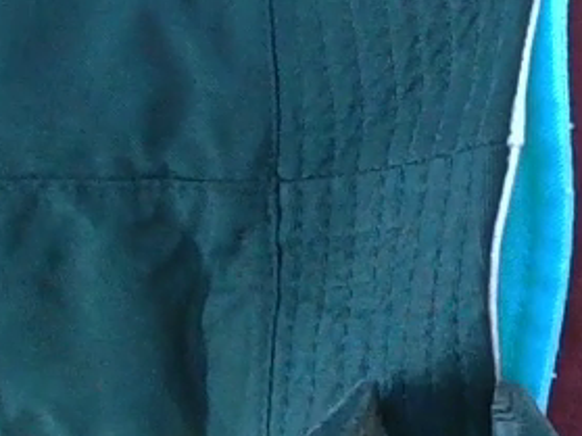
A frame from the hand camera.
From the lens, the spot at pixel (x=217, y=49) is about 18.0cm away.
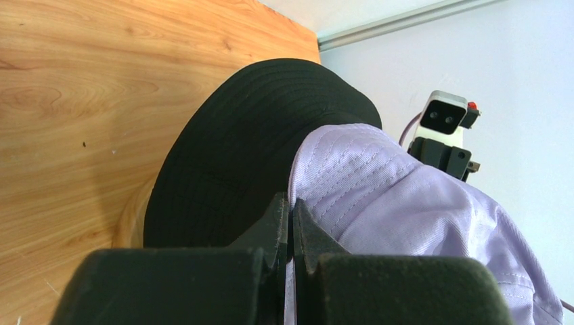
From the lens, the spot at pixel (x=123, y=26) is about 25.8cm away.
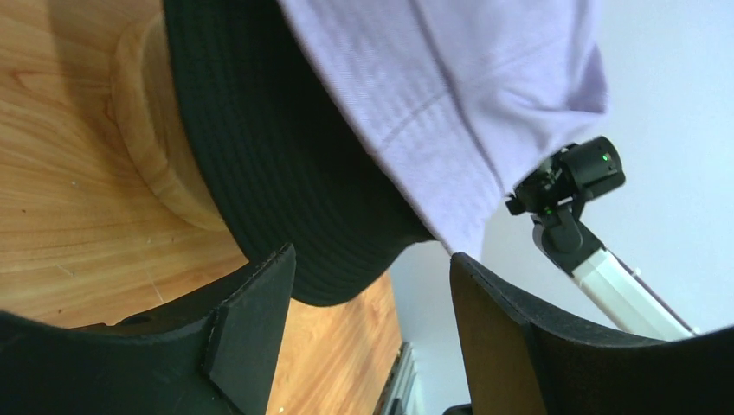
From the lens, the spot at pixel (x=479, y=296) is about 10.7cm away.
